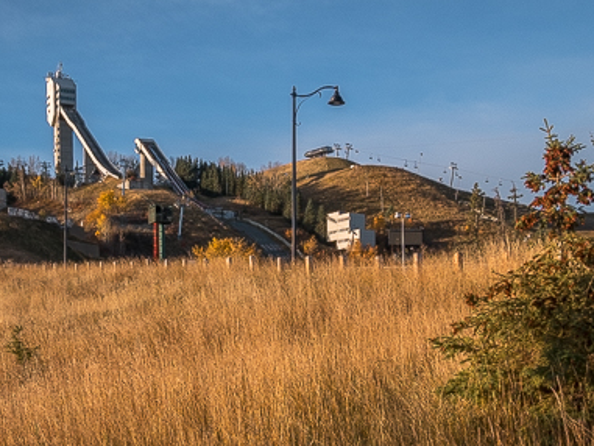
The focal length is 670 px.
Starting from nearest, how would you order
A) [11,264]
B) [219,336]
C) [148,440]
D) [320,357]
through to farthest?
[148,440] → [320,357] → [219,336] → [11,264]

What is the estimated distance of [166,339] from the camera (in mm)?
10149

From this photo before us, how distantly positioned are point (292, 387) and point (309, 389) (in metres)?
0.15

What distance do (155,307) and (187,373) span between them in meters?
7.19

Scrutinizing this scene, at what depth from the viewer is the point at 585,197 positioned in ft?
17.4

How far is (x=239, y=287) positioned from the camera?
14.0 m

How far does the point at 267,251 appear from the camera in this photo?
6644cm

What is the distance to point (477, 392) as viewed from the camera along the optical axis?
4587 millimetres

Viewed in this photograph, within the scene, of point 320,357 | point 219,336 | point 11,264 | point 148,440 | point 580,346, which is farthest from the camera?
point 11,264

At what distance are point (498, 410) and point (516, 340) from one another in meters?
0.49

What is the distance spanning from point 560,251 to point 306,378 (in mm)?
2305

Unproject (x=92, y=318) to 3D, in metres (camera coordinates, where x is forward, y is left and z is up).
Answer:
(14.42, 4.32, -2.01)

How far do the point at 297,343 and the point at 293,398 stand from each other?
6.96ft

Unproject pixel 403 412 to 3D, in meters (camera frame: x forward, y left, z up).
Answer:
(4.93, -0.75, -1.34)

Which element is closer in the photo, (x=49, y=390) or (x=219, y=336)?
(x=49, y=390)

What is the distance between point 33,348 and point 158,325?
85.4 inches

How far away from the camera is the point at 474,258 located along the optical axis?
13.8 metres

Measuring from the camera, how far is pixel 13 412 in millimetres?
6695

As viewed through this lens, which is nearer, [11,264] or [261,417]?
[261,417]

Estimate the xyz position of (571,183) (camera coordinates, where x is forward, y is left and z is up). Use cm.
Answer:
(529, -214, 31)

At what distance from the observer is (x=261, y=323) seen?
31.8ft

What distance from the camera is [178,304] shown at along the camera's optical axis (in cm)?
1343

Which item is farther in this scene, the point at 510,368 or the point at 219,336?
the point at 219,336
